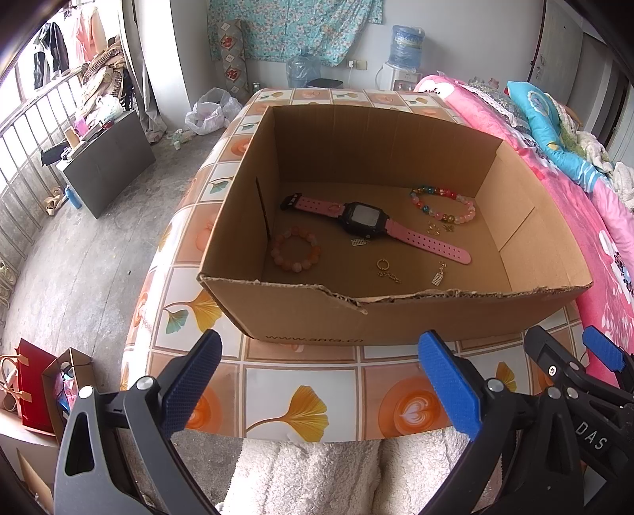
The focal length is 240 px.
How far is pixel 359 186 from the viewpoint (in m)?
0.309

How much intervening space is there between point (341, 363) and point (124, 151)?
1542mm

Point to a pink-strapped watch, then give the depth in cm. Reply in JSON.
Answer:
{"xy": [365, 223], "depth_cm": 25.5}

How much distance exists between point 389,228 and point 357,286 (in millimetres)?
77

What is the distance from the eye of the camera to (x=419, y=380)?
184 millimetres

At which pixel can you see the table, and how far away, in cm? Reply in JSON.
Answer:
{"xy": [305, 380], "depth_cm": 18.6}

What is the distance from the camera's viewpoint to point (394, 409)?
0.173 meters

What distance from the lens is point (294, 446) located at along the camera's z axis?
173 millimetres

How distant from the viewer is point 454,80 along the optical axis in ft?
1.984

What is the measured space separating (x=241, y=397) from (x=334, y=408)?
78mm

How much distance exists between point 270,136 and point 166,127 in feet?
5.929

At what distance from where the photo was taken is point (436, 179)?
0.293 meters

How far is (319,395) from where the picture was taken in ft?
0.590

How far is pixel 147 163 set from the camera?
114.9 cm

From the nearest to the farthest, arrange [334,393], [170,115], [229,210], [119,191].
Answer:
[229,210]
[334,393]
[119,191]
[170,115]

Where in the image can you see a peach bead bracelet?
(295, 253)

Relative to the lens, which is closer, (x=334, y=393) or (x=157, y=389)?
(x=157, y=389)

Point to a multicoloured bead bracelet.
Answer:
[443, 204]

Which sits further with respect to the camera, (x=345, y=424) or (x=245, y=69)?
(x=245, y=69)

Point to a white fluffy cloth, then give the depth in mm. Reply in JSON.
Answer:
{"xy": [317, 475], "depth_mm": 158}

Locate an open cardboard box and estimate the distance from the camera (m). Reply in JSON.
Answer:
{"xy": [317, 312], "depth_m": 0.131}

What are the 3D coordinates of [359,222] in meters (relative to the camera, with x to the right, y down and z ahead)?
(0.045, -0.047, 0.256)

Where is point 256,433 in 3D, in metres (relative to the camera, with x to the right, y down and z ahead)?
(-0.051, 0.138, 0.164)
